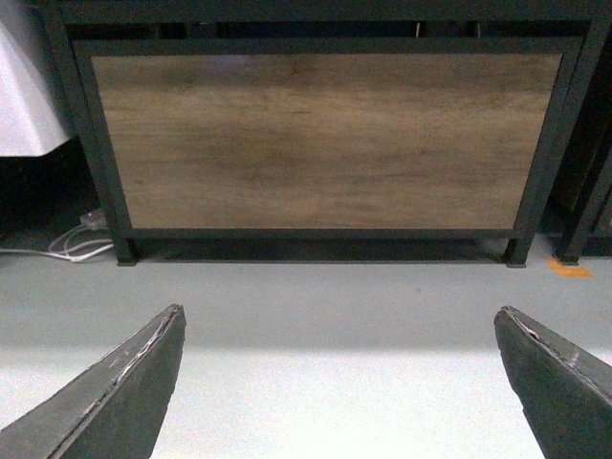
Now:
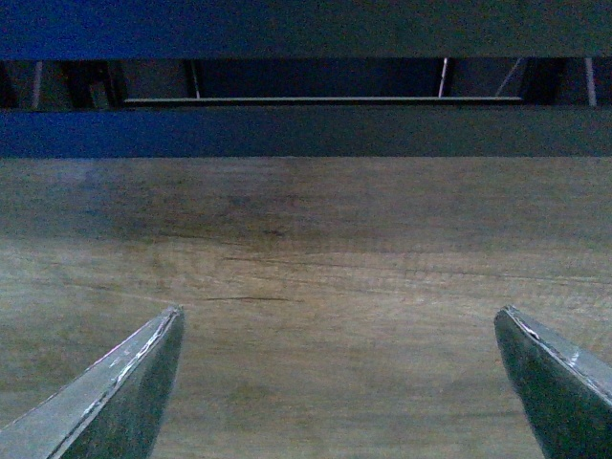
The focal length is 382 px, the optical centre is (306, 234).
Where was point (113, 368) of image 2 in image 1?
on the gripper
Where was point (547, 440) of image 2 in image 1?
on the gripper
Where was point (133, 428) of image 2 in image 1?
on the gripper
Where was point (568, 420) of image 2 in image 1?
on the gripper
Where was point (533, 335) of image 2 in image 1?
on the gripper
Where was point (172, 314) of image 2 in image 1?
on the gripper
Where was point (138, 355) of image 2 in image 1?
on the gripper
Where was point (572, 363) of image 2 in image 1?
on the gripper
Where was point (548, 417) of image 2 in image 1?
on the gripper
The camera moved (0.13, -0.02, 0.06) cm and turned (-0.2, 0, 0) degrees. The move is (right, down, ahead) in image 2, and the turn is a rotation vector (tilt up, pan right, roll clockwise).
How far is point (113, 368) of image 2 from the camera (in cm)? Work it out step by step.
Same point in image 1: it moves with the camera, so can't triangulate
Estimated depth ≈ 7.3 cm
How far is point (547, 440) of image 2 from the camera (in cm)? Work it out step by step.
Same point in image 1: it moves with the camera, so can't triangulate
Estimated depth ≈ 8.2 cm
